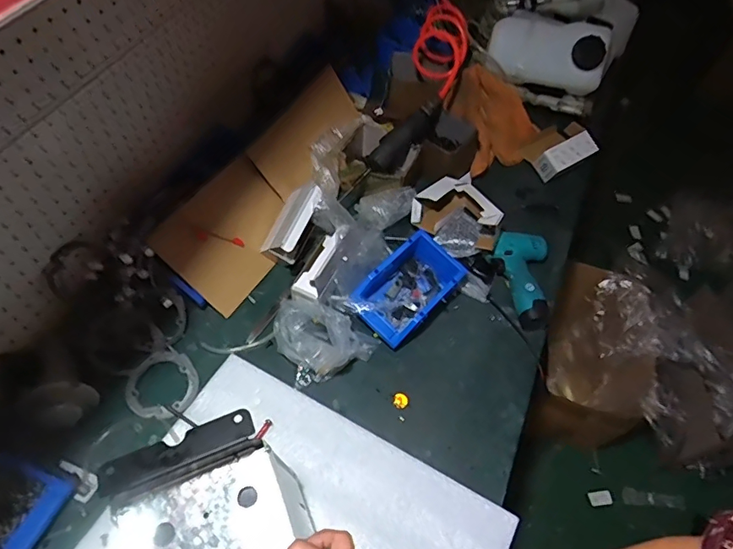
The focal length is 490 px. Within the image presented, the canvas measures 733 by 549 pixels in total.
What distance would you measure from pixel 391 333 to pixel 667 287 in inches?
41.78

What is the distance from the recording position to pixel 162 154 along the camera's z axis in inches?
35.03

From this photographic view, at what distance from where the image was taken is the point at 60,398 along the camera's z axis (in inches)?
27.75

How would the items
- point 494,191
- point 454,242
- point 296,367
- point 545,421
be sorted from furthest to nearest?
point 545,421 → point 494,191 → point 454,242 → point 296,367

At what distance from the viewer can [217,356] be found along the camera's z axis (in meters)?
0.821

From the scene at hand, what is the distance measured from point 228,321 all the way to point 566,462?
1115mm

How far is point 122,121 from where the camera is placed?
2.590ft

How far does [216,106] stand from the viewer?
98.5cm

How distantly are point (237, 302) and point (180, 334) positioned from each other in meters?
0.105

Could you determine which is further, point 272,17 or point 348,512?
point 272,17

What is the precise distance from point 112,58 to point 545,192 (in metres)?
0.824

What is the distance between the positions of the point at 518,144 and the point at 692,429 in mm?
895

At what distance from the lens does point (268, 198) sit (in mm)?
916

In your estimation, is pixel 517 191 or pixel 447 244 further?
pixel 517 191

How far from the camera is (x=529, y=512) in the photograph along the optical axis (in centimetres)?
137.7

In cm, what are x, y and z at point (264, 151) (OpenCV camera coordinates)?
(-18.2, -22.1, 90.7)

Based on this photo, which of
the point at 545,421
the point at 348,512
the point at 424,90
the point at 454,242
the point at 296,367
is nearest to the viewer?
the point at 348,512

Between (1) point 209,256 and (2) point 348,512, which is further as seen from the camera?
(1) point 209,256

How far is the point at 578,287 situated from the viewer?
4.840 ft

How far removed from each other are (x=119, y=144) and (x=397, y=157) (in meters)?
0.496

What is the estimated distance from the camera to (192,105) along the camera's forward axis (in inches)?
36.21

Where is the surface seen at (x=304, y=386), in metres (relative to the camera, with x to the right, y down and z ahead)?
(-0.098, 0.180, 0.793)

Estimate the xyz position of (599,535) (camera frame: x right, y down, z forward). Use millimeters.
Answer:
(668, 745, 1360)
